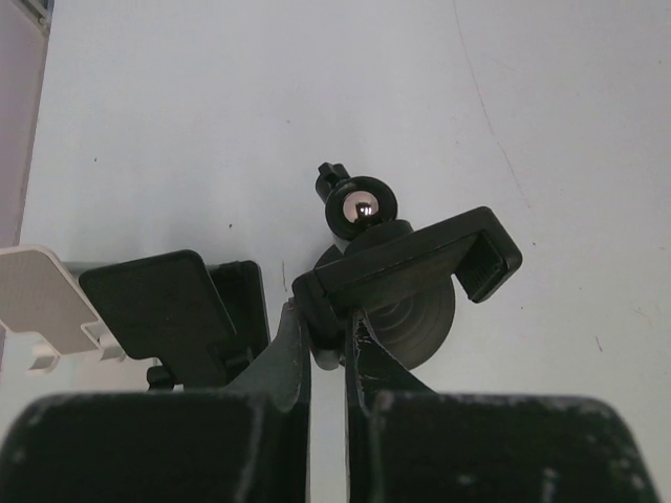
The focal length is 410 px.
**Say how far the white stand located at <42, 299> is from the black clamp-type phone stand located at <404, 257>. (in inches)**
9.2

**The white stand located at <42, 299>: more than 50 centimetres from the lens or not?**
No

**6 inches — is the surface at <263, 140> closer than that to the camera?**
No

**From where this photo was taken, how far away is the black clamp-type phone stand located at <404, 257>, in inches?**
5.2

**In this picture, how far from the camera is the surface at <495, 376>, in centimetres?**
29.7

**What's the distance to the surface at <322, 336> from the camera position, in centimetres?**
10.8

